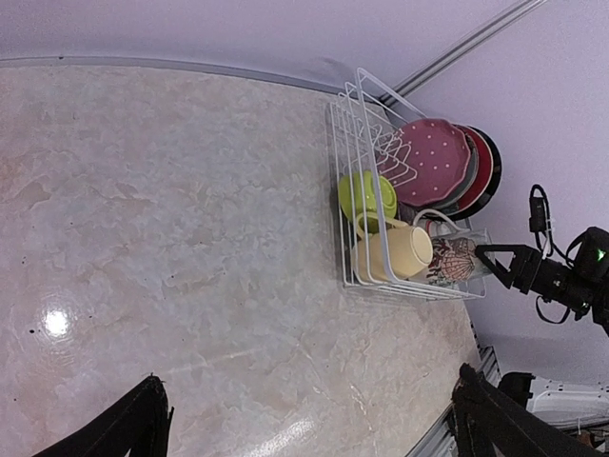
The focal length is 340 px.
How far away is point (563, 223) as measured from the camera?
1.986ft

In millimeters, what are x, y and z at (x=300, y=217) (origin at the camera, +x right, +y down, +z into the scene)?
(-8, -17, 504)

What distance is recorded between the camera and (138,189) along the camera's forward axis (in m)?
0.36

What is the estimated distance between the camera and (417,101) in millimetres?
841

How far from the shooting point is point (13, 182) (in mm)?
262

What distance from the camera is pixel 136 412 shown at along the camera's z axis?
7.5 cm

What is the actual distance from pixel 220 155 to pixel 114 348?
0.942 ft

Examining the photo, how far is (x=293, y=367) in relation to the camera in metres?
0.40

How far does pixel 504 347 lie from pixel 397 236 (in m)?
0.58

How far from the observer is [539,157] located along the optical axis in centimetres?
62.9

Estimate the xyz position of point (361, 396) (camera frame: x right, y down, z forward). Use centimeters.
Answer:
(8.2, 24.7, 45.1)

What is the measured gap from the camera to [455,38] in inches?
26.30

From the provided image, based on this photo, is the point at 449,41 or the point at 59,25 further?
the point at 449,41

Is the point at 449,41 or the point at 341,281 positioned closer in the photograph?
the point at 341,281

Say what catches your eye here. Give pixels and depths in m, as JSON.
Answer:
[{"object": "table", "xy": [190, 238], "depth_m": 0.381}]

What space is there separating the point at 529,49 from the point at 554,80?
0.312 ft

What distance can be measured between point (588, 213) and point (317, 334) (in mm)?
643

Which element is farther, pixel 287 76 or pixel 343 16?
pixel 287 76
